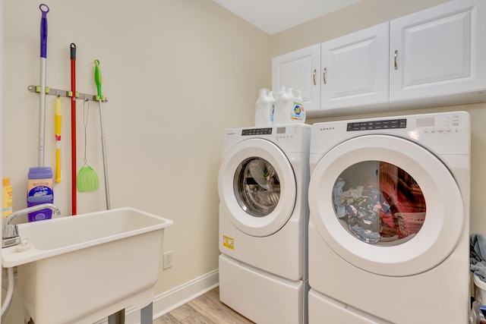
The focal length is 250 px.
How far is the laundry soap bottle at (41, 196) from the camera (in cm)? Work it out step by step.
Endpoints: (39, 166), (39, 220)
Actual size ≈ 24.1 cm
Size in pixels = 220 − 166 = 54 px
Depth = focal length × actual size / size in pixels = 250 × 24.1 / 54 = 111.6 cm
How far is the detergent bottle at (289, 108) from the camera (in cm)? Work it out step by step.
Endpoints: (284, 86), (284, 124)
Actual size ≈ 25.1 cm
Size in pixels = 124 − 86 = 38 px
Depth = focal length × actual size / size in pixels = 250 × 25.1 / 38 = 165.1 cm
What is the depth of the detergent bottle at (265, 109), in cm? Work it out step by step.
Endpoints: (265, 88), (263, 126)
Actual size ≈ 26.2 cm
Size in pixels = √((265 − 263)² + (126 − 88)²) = 38 px
Depth = focal length × actual size / size in pixels = 250 × 26.2 / 38 = 172.4 cm
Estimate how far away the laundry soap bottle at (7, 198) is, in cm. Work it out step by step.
Endpoints: (7, 177), (7, 216)
Actual size ≈ 15.4 cm
Size in pixels = 216 − 177 = 39 px
Depth = focal length × actual size / size in pixels = 250 × 15.4 / 39 = 98.7 cm
